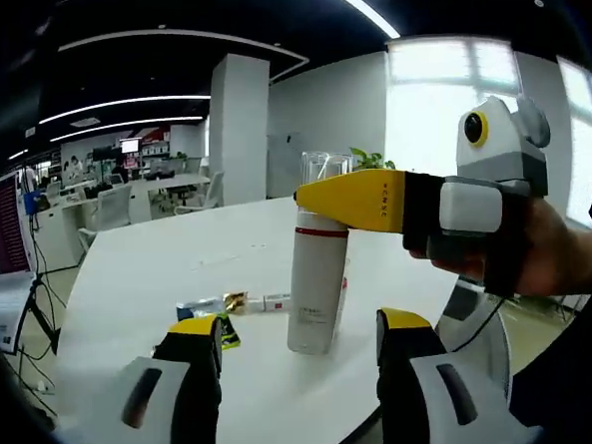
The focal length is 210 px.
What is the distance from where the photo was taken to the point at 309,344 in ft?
0.334

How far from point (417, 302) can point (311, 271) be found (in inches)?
19.20

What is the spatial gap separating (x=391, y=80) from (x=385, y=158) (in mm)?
1076

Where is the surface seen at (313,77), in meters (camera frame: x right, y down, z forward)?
(0.298, -2.446, 2.963)

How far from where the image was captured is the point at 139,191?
1913 mm

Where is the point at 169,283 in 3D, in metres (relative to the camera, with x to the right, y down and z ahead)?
(-0.352, 0.174, 0.493)

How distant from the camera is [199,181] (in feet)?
8.227

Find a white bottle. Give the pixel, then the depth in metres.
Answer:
(314, 287), 0.100 metres

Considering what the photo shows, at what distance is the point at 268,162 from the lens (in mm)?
4230

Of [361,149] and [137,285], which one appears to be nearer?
[137,285]

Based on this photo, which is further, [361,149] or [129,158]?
[129,158]

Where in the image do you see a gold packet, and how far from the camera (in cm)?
(234,301), 44.8 cm

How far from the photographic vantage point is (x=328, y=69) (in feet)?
8.882

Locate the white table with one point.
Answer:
(125, 306)

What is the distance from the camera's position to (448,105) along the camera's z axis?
63.89 inches

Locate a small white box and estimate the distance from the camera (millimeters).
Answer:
(276,301), 434 millimeters

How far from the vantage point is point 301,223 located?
9.9cm

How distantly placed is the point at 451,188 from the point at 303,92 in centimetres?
385.6

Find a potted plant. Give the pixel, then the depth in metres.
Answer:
(368, 160), 1.071 metres

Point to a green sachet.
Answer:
[224,328]

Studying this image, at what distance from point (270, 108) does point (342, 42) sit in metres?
2.139

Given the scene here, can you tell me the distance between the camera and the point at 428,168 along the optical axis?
79.80 inches

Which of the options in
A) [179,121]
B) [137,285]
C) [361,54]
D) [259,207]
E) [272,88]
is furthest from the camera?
[179,121]
